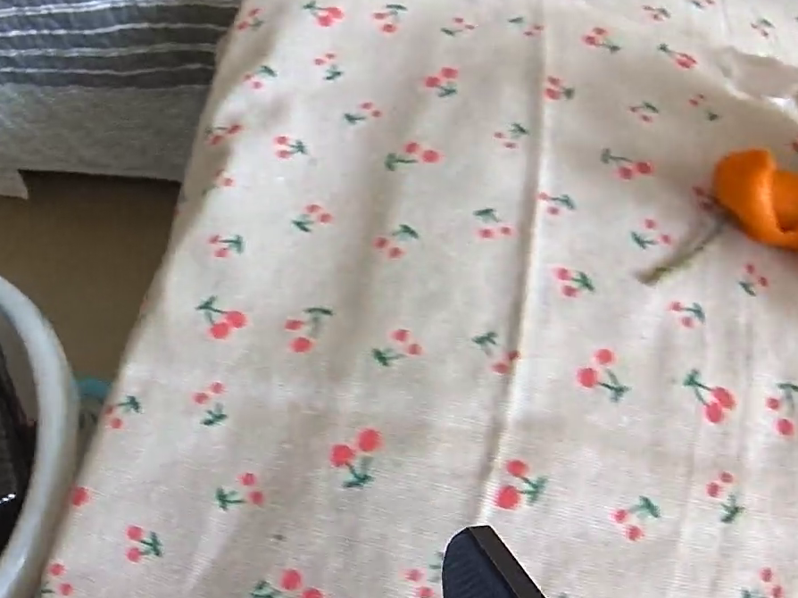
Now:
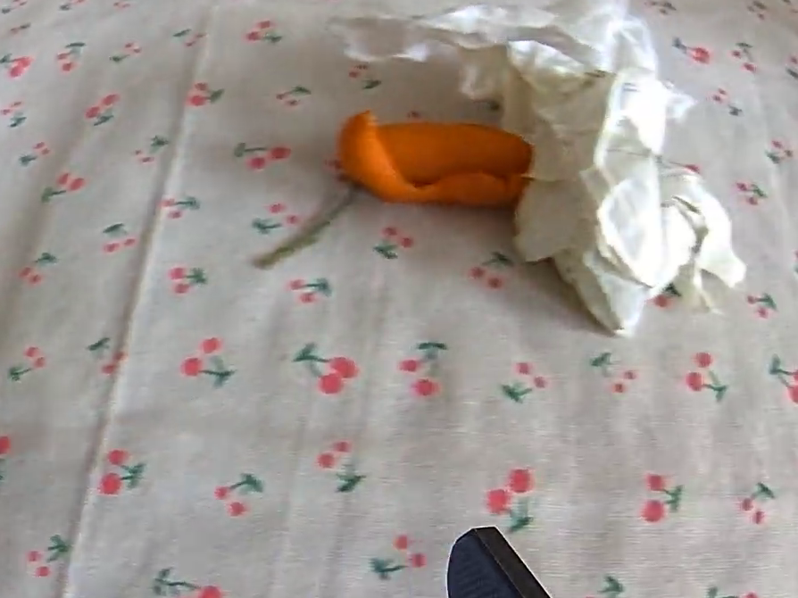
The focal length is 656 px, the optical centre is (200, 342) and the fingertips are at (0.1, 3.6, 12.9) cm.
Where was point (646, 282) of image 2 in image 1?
out of view
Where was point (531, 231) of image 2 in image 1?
out of view
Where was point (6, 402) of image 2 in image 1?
[372, 389]
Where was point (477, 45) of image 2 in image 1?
out of view
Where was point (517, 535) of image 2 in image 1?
out of view
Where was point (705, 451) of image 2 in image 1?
out of view
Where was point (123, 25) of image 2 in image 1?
out of view
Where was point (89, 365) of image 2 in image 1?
[477, 360]
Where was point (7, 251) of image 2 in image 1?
[346, 215]
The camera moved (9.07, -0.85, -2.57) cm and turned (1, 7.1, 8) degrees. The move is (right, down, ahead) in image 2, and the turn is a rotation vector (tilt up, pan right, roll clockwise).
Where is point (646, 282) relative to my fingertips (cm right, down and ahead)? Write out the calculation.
In image 1: out of view, so can't triangulate
Depth by eye ≈ 14.7 cm
Right of the camera ≈ 12.1 cm
Down from the camera ≈ -1.6 cm
Offset = (right, down, depth) − fingertips = (12.1, -1.6, 14.7) − (0.1, 3.6, 12.9) = (12.0, -5.2, 1.8) cm
If I closed now, would that point be between the fingertips? no
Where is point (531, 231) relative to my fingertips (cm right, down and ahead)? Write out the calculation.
In image 1: out of view, so can't triangulate
Depth by eye ≈ 17.7 cm
Right of the camera ≈ 9.9 cm
Down from the camera ≈ -3.3 cm
Offset = (right, down, depth) − fingertips = (9.9, -3.3, 17.7) − (0.1, 3.6, 12.9) = (9.8, -6.9, 4.8) cm
If I closed now, would that point be between the fingertips? no
